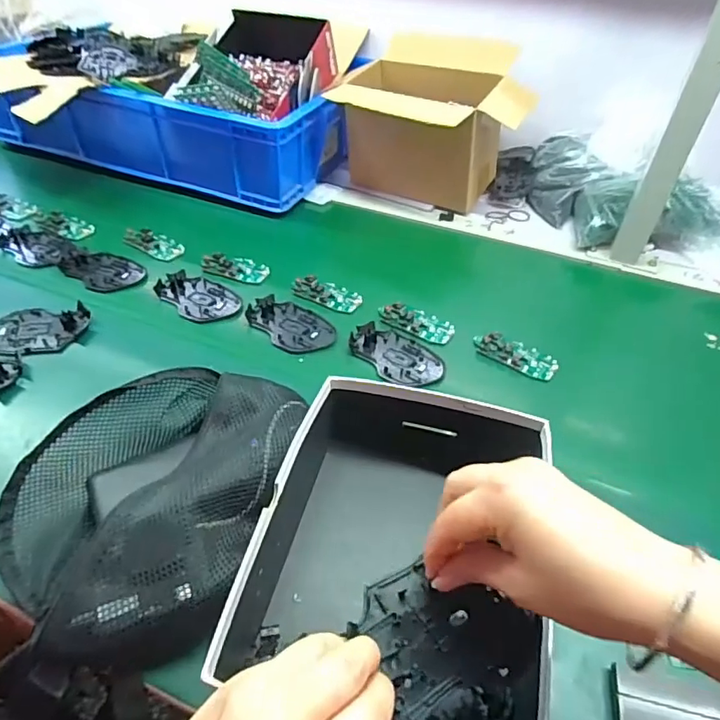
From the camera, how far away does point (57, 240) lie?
2.460 ft

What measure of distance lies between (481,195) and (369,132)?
0.214 m

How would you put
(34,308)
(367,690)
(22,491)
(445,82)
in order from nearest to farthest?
1. (367,690)
2. (22,491)
3. (34,308)
4. (445,82)

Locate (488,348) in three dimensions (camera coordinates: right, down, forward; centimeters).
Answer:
(15.1, -1.4, 60.6)

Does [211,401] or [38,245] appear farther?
[38,245]

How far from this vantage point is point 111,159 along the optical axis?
937 millimetres

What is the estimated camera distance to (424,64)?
2.785 ft

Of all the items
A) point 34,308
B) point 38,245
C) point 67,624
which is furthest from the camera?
point 38,245

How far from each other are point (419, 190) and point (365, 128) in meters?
0.131

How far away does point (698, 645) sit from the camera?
0.666 feet

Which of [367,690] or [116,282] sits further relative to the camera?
[116,282]

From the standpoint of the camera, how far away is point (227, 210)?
0.891m

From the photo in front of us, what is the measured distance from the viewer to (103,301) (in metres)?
0.646

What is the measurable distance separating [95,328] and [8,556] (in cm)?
28.4

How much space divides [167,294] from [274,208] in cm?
24.7

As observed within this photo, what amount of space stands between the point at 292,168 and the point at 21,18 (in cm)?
68.9

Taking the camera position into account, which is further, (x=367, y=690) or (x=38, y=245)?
(x=38, y=245)

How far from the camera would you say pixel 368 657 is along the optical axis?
23.4 centimetres

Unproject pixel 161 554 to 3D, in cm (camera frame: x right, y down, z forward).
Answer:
(-14.4, 14.1, 37.6)

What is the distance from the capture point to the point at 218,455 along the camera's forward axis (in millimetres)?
439

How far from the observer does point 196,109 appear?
2.510ft

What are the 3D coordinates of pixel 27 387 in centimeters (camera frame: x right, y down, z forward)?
(-35.8, 2.9, 55.6)

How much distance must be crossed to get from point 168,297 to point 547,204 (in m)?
0.606
